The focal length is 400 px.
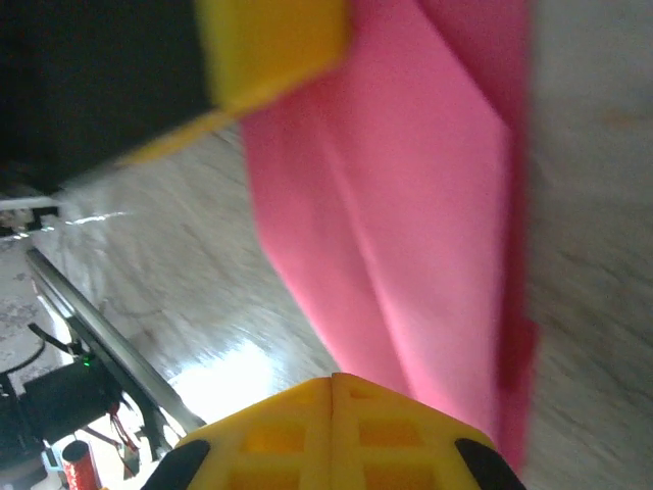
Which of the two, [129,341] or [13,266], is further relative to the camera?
[13,266]

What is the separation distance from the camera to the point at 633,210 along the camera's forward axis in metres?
0.07

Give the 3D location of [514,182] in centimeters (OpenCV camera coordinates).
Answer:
(3.8, -1.3, 8.0)

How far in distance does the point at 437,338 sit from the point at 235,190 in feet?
0.30

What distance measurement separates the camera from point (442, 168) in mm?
90

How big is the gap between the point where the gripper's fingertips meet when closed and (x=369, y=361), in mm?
35

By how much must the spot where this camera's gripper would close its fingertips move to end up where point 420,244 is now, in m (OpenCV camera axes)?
(0.022, -0.036, 0.007)

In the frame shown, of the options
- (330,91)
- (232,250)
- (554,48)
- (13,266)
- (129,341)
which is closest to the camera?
(554,48)

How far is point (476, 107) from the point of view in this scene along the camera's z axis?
81 millimetres

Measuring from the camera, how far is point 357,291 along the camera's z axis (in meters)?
0.12

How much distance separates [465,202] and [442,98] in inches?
0.91

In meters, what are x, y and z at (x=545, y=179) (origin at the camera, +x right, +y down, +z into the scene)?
(0.042, -0.013, 0.076)

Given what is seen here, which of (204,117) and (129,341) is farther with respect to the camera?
(129,341)

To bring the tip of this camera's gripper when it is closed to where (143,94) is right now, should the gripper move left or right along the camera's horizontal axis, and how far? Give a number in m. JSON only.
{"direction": "left", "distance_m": 0.035}

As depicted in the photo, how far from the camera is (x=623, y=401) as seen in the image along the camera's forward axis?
77mm

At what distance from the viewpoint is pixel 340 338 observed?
0.13 m

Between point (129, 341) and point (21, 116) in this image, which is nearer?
point (21, 116)

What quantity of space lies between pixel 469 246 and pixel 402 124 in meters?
0.03

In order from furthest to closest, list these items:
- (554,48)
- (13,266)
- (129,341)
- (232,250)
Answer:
(13,266) > (129,341) > (232,250) > (554,48)

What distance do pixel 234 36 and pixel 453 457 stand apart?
8.0 cm

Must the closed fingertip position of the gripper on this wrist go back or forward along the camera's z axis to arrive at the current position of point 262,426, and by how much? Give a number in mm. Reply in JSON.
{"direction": "back", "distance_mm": 22}

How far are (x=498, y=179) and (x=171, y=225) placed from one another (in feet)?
0.54

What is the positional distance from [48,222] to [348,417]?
0.39m

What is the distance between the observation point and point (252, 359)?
180mm

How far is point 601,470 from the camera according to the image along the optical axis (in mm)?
84

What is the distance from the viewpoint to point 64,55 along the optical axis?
7.0 cm

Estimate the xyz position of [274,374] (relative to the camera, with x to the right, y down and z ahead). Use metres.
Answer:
(-0.023, 0.055, 0.170)
